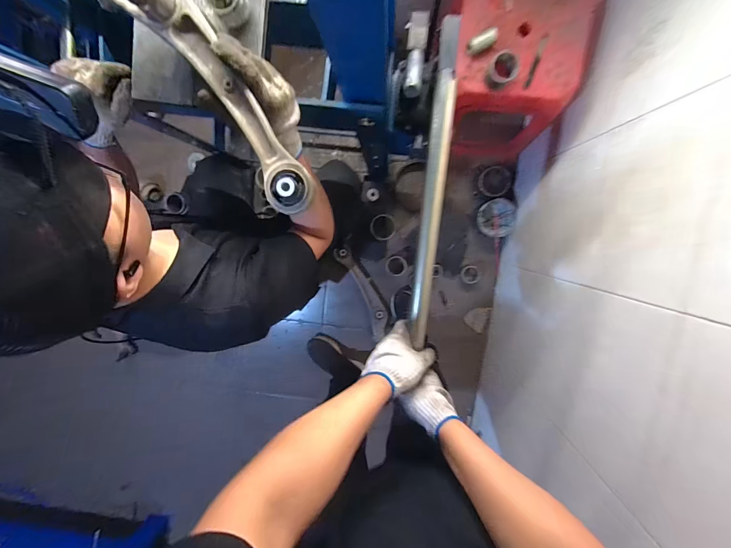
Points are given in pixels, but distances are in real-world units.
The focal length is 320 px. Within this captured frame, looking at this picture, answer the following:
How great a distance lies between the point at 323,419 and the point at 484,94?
0.72m

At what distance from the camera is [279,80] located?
1.449 ft

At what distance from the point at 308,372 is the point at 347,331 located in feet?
0.75

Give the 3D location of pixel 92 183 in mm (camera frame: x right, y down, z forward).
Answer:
(-263, -88, 305)

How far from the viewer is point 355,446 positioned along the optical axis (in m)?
0.38

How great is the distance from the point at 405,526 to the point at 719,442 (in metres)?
0.37

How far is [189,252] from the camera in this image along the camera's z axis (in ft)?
1.66

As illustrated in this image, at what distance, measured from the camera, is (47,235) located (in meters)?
0.28

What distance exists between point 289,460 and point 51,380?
1500mm

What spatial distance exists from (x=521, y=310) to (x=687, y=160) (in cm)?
51.7

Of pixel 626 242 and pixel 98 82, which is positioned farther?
pixel 626 242

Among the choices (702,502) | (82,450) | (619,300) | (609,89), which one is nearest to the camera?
(702,502)

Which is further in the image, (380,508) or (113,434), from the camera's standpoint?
(113,434)

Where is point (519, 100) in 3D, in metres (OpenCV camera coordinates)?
(0.335, -0.378, 0.690)

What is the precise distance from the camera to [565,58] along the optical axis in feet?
2.15

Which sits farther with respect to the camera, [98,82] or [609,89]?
[609,89]

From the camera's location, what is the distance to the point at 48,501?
1.32 m

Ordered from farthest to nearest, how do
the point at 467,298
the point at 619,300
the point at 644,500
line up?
the point at 467,298
the point at 619,300
the point at 644,500

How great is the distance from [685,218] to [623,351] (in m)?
0.22

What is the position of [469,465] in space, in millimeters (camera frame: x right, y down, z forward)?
(139, 257, 424)

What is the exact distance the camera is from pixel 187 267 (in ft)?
1.62

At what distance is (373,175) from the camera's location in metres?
1.05

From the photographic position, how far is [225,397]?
58.43 inches
